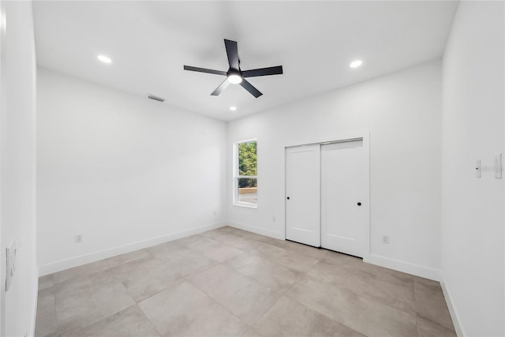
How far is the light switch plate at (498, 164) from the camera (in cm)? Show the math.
Opposite edges: (498, 154), (498, 178)
Actual size ≈ 13.7 cm
Apparent size = 178 - 154 = 24 px
Focal length ≈ 200 px
Depth = focal length × actual size / apparent size = 200 × 13.7 / 24 = 114.2 cm
